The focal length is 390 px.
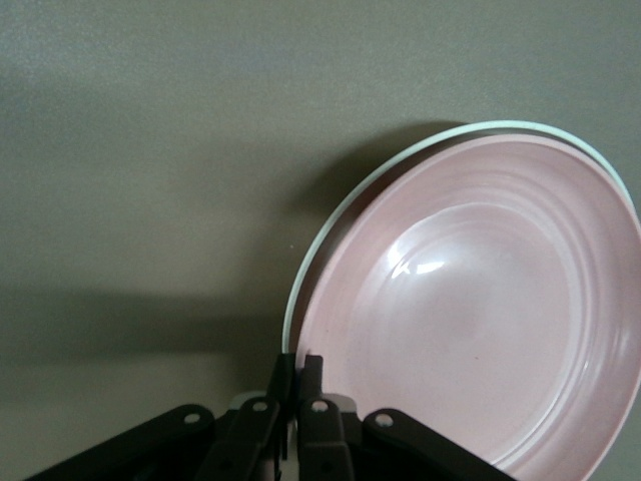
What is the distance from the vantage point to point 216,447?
0.093 m

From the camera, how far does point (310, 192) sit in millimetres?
175

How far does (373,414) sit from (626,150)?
0.659 ft

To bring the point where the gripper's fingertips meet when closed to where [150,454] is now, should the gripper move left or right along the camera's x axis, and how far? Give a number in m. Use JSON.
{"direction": "left", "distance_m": 0.033}

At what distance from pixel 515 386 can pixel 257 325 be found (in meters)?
0.134

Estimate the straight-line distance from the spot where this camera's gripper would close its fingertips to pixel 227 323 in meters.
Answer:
0.048

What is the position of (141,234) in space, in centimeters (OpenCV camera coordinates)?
(-7.7, -0.4, 16.4)

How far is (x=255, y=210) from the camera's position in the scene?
172 millimetres

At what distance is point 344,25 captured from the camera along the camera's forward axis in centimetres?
15.7

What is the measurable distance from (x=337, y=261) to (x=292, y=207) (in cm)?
3.6

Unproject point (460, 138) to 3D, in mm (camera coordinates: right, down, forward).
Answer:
(63, -49, 180)

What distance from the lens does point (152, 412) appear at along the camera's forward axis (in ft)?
0.629

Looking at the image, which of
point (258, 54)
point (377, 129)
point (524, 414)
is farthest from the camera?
point (524, 414)

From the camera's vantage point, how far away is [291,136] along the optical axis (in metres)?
0.166

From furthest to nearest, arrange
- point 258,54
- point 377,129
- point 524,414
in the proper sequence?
point 524,414
point 377,129
point 258,54

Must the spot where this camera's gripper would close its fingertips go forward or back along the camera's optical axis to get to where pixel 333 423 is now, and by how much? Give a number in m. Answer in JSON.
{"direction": "back", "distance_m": 0.053}

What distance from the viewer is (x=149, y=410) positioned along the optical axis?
0.191 metres

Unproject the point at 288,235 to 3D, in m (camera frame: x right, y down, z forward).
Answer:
(-0.016, -0.004, 0.179)

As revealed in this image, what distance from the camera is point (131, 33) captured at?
14.1cm

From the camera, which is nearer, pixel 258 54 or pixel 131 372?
pixel 258 54

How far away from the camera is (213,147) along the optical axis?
0.160 m

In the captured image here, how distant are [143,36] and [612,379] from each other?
0.259 meters

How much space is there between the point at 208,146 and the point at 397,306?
107 millimetres

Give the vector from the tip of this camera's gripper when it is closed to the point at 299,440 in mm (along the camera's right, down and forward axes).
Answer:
(4, -12, -64)

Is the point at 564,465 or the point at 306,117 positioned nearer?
the point at 306,117

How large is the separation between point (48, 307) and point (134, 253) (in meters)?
0.044

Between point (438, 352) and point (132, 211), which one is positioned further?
point (438, 352)
